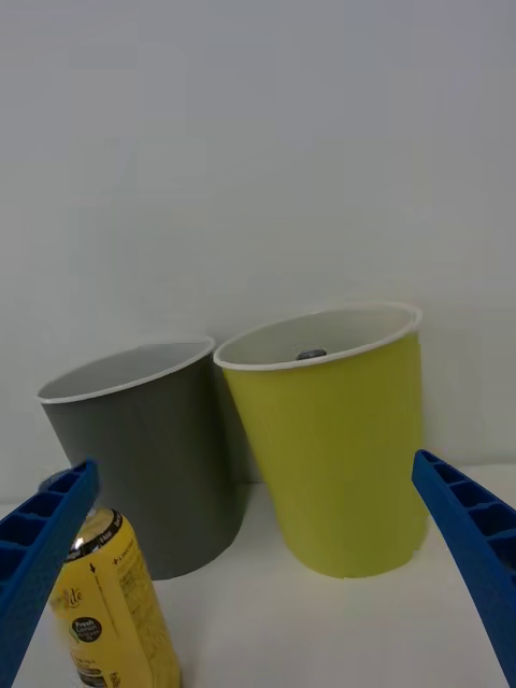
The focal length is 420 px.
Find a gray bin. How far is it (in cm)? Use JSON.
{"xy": [152, 452], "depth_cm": 41.0}
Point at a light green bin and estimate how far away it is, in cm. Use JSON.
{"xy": [335, 441], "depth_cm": 35.4}
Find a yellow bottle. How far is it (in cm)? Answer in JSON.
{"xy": [106, 606], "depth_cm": 26.4}
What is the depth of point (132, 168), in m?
0.515
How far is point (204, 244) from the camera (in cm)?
51.6
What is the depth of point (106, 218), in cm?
54.0
